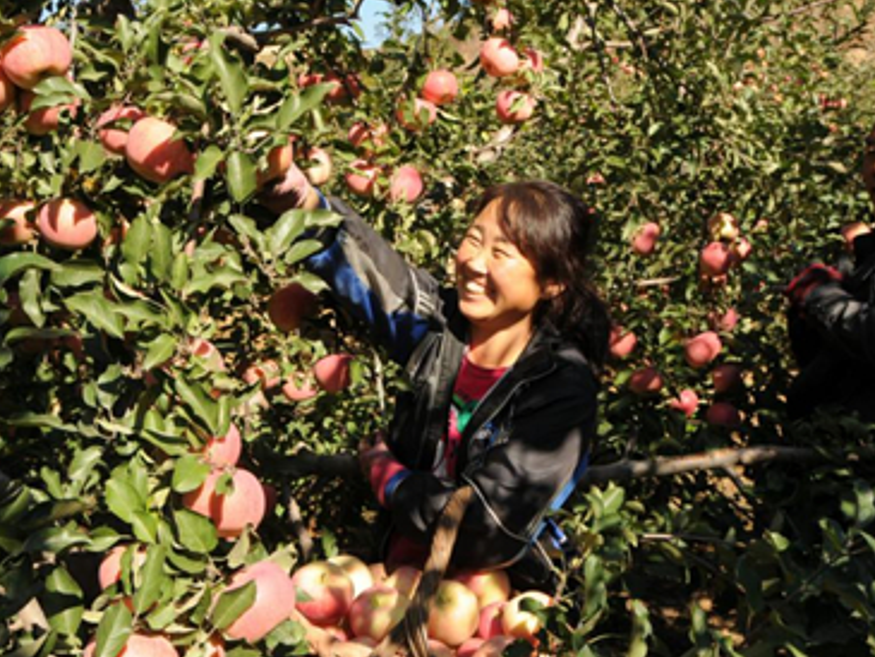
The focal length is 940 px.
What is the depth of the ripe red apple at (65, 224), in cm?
151.6
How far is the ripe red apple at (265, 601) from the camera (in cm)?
136.2
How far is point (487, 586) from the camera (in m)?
1.795
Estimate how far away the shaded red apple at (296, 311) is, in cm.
200.2
